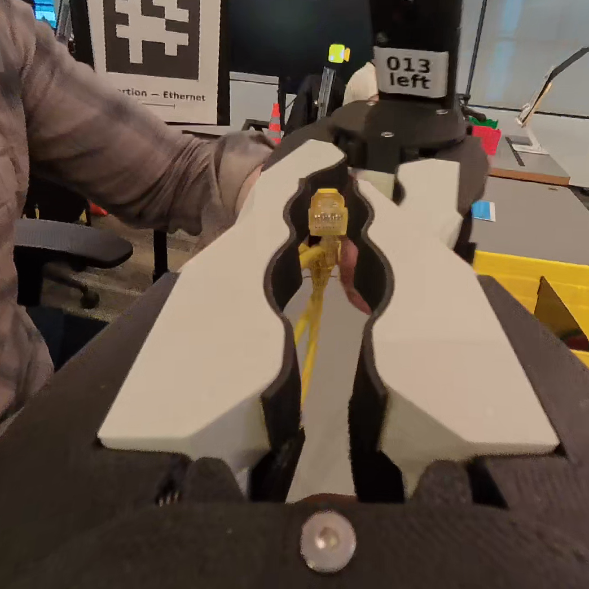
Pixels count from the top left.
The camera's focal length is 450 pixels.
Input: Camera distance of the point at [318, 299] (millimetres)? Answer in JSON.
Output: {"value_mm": 188}
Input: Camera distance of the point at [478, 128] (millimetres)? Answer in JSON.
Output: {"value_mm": 1875}
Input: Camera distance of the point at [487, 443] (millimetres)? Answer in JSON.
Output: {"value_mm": 66}
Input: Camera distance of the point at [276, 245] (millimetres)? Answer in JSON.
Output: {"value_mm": 102}
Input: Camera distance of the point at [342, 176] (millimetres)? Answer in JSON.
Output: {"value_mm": 206}
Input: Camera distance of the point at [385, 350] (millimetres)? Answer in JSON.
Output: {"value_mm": 78}
